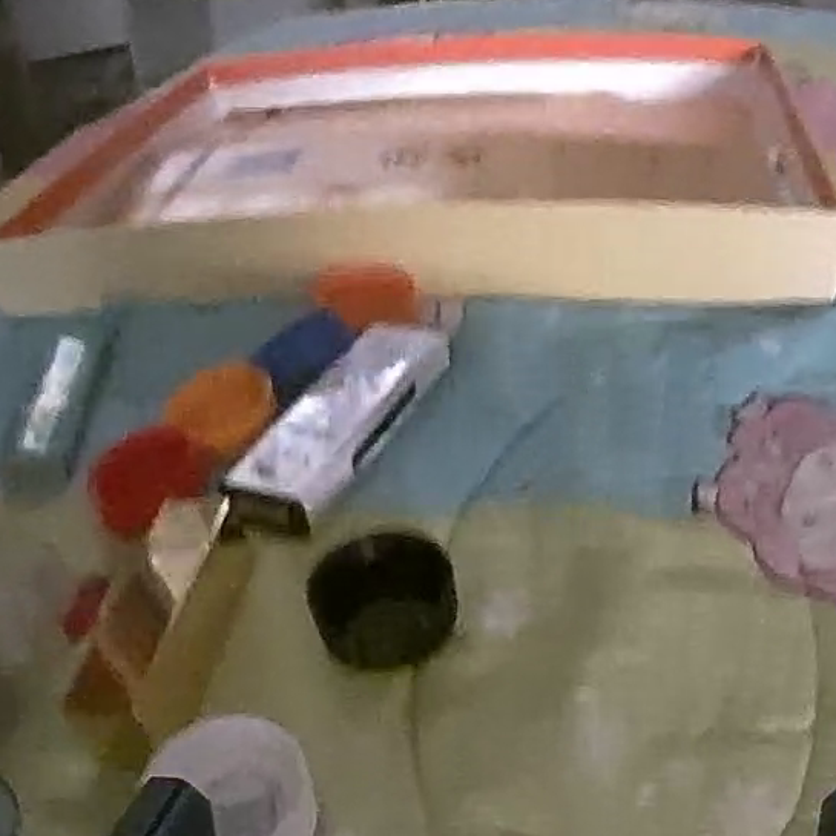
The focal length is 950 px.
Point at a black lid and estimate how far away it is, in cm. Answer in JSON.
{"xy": [382, 597], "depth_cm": 19.0}
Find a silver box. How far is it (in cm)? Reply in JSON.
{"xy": [344, 414], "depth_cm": 23.2}
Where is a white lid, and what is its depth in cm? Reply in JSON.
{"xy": [236, 796], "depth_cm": 15.6}
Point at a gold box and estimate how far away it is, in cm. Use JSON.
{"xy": [174, 622], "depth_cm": 17.6}
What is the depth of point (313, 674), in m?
0.186
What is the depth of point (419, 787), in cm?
16.5
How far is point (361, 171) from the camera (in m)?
0.371
